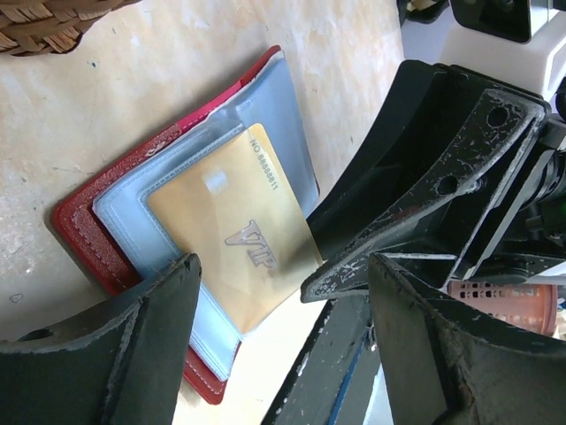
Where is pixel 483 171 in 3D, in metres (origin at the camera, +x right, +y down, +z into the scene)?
(0.081, -0.017, 0.154)

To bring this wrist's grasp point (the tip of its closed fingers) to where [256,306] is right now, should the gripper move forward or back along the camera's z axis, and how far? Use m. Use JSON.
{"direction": "forward", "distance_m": 0.029}

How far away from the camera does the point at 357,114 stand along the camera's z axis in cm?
36.0

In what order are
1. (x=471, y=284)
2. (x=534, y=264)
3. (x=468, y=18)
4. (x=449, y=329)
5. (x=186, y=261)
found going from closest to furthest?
(x=449, y=329) → (x=186, y=261) → (x=468, y=18) → (x=534, y=264) → (x=471, y=284)

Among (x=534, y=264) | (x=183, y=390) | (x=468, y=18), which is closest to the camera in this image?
(x=183, y=390)

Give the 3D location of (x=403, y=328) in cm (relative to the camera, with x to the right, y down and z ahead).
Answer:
(3.3, 3.2, 10.5)

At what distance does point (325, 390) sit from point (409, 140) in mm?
181

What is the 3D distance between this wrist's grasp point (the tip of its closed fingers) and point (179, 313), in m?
0.044

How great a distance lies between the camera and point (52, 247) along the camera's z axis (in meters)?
0.112

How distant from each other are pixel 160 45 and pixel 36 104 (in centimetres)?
6.0

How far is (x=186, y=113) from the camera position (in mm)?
163

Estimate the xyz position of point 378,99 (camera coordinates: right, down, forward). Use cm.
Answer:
(10.7, -12.6, 42.8)

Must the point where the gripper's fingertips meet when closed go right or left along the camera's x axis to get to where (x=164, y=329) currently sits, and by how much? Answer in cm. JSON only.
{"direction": "left", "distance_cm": 3.3}

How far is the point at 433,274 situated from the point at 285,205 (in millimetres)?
86

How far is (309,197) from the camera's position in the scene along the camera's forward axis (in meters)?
0.236

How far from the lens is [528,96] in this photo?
0.159 meters

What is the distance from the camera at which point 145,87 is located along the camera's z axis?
0.145m

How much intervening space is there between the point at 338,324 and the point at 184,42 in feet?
0.728

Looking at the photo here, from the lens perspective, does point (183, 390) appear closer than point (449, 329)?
No

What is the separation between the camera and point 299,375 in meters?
0.239

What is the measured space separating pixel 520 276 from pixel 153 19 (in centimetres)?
34.4

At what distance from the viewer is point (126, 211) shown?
12.7cm

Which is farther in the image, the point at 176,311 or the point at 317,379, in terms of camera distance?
the point at 317,379

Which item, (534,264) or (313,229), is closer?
(313,229)

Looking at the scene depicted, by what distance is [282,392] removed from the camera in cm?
22.2

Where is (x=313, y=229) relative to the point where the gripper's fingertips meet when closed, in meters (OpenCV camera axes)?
(0.016, -0.011, 0.040)

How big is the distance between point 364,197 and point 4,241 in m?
0.149
